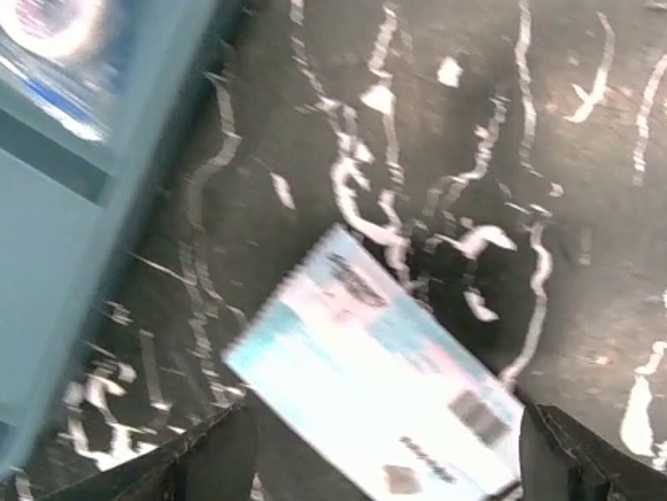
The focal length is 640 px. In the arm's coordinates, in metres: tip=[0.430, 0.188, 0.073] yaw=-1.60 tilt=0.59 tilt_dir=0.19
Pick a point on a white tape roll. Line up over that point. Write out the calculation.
White tape roll: at (82, 36)
Where the gripper would land: (414, 352)
Error right in the image ≈ -0.090 m
Error up in the image ≈ 0.088 m
Image right, in the arm's axes = (cos(yaw), sin(yaw)) = (cos(-1.60), sin(-1.60)) = (-0.029, -1.000)
Image up, in the arm's axes = (-sin(yaw), cos(yaw)) = (1.000, -0.029)
Move = error right · image right + error up · image up = -0.090 · (-0.029, -1.000) + 0.088 · (1.000, -0.029) = (0.091, 0.087) m
New position = tip + move = (0.430, 0.188) + (0.091, 0.087) = (0.521, 0.275) m
Distance to move = √(0.091² + 0.087²) = 0.126 m
Lined up already (within 0.02 m)? 0.126 ≥ 0.02, so no
